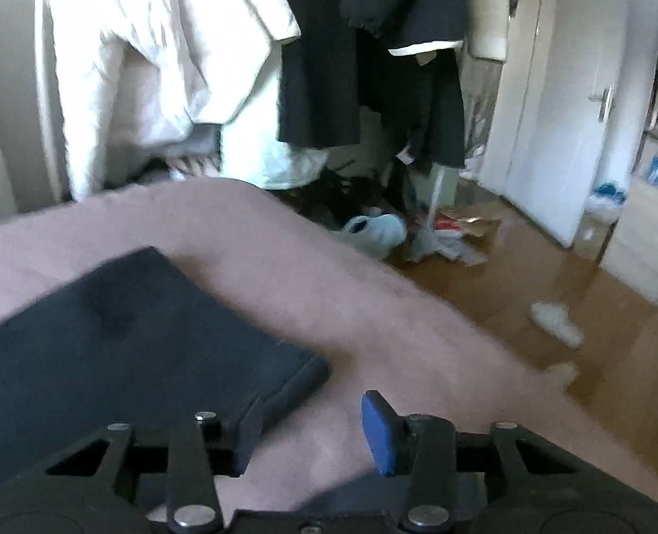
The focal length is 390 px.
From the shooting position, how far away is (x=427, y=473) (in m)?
0.067

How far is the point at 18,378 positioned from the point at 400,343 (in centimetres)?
30.1

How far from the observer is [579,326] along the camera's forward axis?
1515 millimetres

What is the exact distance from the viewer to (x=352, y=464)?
22.0 cm

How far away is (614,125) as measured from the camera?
2.030 metres

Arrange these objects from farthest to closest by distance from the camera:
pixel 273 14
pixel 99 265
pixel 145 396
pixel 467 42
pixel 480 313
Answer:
1. pixel 480 313
2. pixel 467 42
3. pixel 273 14
4. pixel 99 265
5. pixel 145 396

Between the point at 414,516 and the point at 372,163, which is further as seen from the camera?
the point at 372,163

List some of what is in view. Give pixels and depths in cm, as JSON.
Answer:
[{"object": "white quilted coat", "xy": [176, 52], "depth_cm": 70.0}, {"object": "mauve sheet", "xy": [367, 316], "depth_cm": 35.0}, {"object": "white door", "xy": [574, 105], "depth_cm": 221.0}]

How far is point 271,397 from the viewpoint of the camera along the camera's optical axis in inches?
9.11

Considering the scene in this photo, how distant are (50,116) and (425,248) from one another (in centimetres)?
147.7

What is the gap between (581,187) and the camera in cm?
225.5

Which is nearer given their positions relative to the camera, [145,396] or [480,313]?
[145,396]

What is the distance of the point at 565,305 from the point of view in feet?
5.396

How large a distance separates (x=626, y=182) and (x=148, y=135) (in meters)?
2.722

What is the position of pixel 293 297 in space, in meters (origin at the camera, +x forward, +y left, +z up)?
(0.367, 0.033, -0.028)

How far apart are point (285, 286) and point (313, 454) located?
0.186 m

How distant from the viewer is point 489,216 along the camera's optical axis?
2.109m

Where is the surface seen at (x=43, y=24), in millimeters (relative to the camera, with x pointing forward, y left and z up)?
(575, 602, 565)
